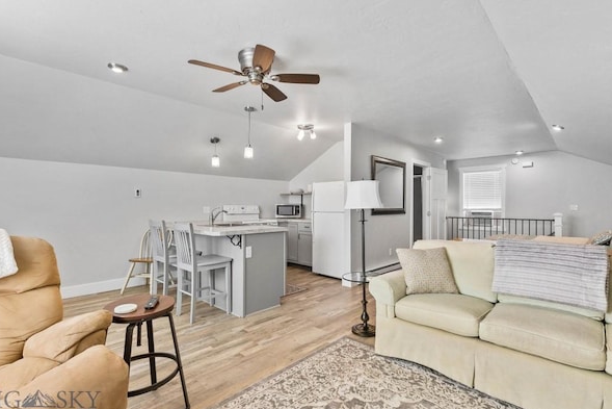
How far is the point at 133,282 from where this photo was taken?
450 centimetres

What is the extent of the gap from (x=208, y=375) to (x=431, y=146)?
5933 mm

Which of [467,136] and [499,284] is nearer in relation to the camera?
[499,284]

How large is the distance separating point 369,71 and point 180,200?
3738 millimetres

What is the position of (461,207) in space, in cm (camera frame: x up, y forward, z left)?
(-8, 765, -405)

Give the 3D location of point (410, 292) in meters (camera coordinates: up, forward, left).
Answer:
(-0.75, 2.50, -0.89)

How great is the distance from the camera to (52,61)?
9.01ft

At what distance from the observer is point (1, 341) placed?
4.86ft

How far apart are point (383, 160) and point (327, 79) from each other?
8.37 feet

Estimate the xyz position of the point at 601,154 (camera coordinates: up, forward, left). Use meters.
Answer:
(0.83, 4.92, -4.93)

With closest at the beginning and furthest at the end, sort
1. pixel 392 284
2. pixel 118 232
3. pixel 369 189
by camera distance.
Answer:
pixel 392 284 → pixel 369 189 → pixel 118 232

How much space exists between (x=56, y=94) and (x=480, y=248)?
4.49 metres

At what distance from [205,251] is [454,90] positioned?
365 centimetres

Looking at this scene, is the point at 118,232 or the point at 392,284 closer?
the point at 392,284

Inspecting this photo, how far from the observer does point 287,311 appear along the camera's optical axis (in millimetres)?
3402

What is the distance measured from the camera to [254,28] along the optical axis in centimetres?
216

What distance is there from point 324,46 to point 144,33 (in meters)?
1.39

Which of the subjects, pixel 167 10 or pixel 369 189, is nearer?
pixel 167 10

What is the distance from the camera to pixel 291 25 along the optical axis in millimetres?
2130

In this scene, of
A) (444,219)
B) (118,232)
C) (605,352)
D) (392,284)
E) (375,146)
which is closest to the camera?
(605,352)

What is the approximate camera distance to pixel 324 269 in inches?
199

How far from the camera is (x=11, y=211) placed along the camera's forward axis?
11.9ft

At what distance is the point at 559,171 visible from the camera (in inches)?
247
